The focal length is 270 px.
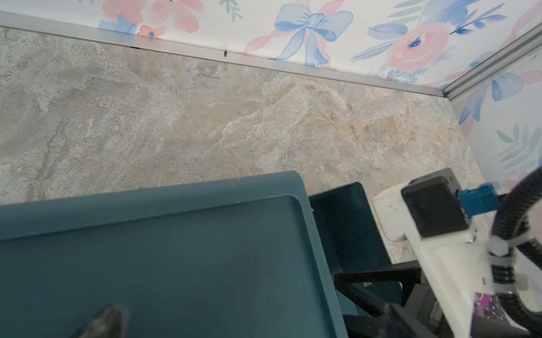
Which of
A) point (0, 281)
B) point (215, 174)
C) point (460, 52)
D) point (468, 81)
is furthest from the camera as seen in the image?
point (468, 81)

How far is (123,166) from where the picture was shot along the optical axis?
31.4 cm

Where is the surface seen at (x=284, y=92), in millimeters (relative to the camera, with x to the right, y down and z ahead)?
(22, -125, 473)

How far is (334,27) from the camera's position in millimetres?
485

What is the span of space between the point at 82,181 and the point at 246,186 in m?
0.25

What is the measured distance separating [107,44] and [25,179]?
197 mm

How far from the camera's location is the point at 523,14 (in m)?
0.56

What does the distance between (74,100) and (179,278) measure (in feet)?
1.02

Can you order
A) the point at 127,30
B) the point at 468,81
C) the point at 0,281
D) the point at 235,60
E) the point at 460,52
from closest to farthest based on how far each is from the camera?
1. the point at 0,281
2. the point at 127,30
3. the point at 235,60
4. the point at 460,52
5. the point at 468,81

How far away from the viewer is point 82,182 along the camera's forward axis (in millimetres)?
289

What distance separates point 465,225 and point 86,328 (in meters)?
0.18

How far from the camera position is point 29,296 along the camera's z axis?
0.08 m

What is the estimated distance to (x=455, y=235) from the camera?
166 mm

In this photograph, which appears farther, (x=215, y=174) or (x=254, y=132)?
(x=254, y=132)

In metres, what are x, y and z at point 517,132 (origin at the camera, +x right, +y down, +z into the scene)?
(0.554, -0.079, 0.650)

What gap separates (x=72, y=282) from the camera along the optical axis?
9.1cm

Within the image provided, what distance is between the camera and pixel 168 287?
0.341 ft

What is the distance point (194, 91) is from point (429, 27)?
46.9 cm

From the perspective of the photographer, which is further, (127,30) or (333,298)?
(127,30)

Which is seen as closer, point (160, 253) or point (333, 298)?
point (160, 253)

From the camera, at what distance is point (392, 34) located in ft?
1.75

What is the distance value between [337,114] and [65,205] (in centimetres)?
47.5

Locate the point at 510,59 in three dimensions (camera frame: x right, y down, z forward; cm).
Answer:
(53.6, -23.2, 64.2)
